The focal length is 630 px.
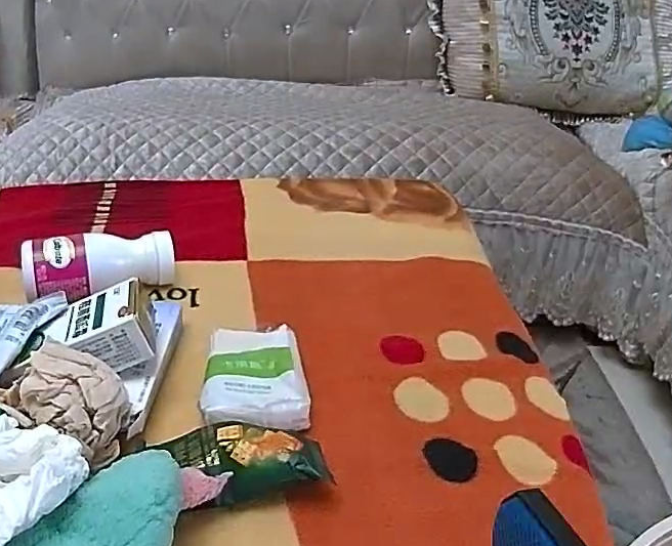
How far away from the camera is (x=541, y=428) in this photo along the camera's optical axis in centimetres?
33.6

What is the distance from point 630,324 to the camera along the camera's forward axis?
1191 millimetres

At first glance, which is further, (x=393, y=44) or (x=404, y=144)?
(x=393, y=44)

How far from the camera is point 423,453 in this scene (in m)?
0.316

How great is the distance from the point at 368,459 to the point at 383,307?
0.145 meters

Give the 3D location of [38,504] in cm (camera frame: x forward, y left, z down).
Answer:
(19.5, 10.4, 8.2)

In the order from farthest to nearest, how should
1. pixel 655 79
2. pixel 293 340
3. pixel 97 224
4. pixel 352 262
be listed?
pixel 655 79, pixel 97 224, pixel 352 262, pixel 293 340

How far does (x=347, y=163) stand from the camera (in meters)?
1.136

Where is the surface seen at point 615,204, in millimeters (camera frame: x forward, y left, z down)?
(1164, -557, -140)

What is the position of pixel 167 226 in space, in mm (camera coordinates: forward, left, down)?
(542, 147, -41)

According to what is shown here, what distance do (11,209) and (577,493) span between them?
0.559 meters

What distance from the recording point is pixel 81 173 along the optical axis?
1.125 metres

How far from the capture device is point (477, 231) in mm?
1159

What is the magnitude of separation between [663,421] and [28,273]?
1091mm

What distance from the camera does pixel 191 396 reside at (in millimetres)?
348

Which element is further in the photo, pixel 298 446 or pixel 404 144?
pixel 404 144

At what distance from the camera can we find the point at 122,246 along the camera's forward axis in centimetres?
42.8

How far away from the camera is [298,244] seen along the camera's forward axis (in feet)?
1.707

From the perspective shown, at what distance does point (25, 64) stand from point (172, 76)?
0.475 m

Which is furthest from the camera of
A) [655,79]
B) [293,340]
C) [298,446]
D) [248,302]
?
[655,79]

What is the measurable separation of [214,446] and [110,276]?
187 millimetres

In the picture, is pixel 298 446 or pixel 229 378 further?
pixel 229 378

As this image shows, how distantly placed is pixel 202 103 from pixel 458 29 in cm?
64.7
